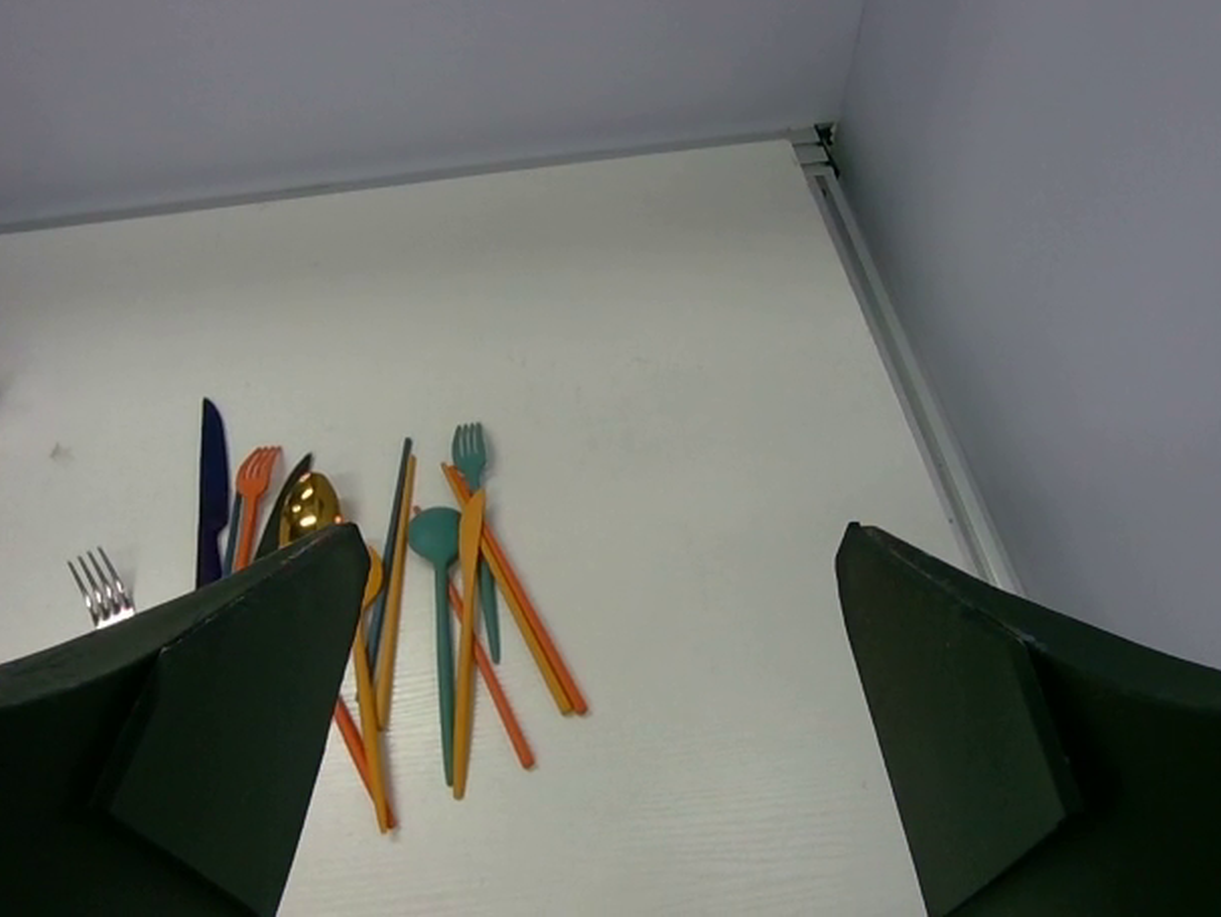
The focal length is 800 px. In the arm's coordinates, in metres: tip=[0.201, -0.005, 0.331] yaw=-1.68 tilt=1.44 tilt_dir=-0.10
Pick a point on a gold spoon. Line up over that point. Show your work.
Gold spoon: pixel (305, 504)
Going straight down, the gripper lands at: (628, 810)
Offset right in the image ≈ -0.203 m
Offset up in the image ≈ 0.174 m
Image right, in the arm's axes = (cos(yaw), sin(yaw)) = (cos(-1.68), sin(-1.68)) = (-0.109, -0.994)
Image up, in the arm's axes = (-sin(yaw), cos(yaw)) = (0.994, -0.109)
Move = offset right · image right + offset up · image up = -0.203 · (-0.109, -0.994) + 0.174 · (0.994, -0.109) = (0.195, 0.183) m
New position = tip + move = (0.201, -0.005) + (0.195, 0.183) = (0.396, 0.178) m
Distance to move = √(0.195² + 0.183²) = 0.267 m
Lined up to begin with (within 0.02 m)? 0.267 ≥ 0.02, so no
